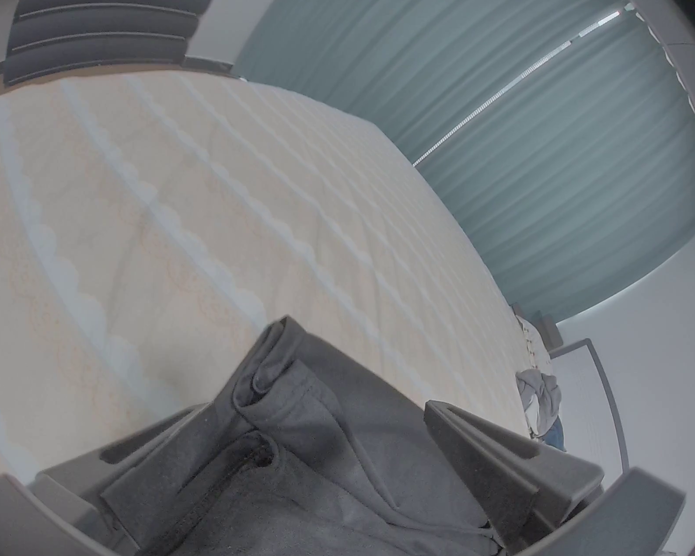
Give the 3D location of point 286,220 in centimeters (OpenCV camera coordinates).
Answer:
(-5.7, -5.6, 21.0)

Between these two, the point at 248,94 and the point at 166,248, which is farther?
the point at 248,94

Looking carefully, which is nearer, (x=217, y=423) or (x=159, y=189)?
(x=217, y=423)

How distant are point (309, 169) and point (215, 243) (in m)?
0.21

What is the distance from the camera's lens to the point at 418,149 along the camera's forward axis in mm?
1354

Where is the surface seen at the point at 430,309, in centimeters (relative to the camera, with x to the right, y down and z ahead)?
(12.7, 4.7, 33.9)

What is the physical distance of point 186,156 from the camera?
0.16 meters

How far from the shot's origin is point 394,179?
2.052ft

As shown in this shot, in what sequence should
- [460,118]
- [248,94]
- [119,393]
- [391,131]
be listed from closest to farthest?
1. [119,393]
2. [248,94]
3. [460,118]
4. [391,131]

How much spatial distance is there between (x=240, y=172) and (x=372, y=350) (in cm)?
21.5

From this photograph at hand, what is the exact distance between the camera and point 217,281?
132mm

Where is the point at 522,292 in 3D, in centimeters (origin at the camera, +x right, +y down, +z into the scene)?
(137.9, 9.2, 157.1)

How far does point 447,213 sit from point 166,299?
1.20 metres

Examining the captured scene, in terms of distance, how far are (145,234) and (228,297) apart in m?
0.07

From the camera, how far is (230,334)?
0.396 feet

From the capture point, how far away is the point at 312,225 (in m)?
0.23

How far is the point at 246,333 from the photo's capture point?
5.08 inches

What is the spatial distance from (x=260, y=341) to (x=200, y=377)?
0.142ft

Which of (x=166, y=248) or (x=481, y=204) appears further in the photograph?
(x=481, y=204)

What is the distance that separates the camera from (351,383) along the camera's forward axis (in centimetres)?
15.3

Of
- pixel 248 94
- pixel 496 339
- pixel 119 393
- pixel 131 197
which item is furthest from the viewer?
pixel 496 339

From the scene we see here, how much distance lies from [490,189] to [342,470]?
5.487ft

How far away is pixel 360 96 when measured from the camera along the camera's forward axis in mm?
1278
